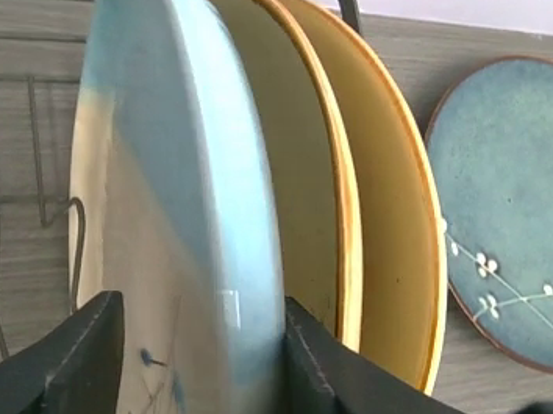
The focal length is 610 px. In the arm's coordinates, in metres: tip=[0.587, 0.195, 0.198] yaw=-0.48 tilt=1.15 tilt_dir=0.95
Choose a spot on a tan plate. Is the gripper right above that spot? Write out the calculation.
Tan plate: at (399, 199)
Going straight down, the gripper lands at: (193, 312)
Error right in the image ≈ 0.044 m
Error up in the image ≈ 0.026 m
Image right, in the arm's axes = (cos(yaw), sin(yaw)) = (cos(-0.48), sin(-0.48)) = (0.887, -0.462)
Image up, in the arm's axes = (-sin(yaw), cos(yaw)) = (0.462, 0.887)
Move = error right * image right + error up * image up = 0.044 * (0.887, -0.462) + 0.026 * (0.462, 0.887) = (0.051, 0.003) m
Target = tip + move = (0.587, 0.195) + (0.051, 0.003) = (0.638, 0.198) m
Distance to move = sqrt(0.051^2 + 0.003^2) = 0.051 m
Lined up (within 0.02 m)? 0.051 >= 0.02, so no
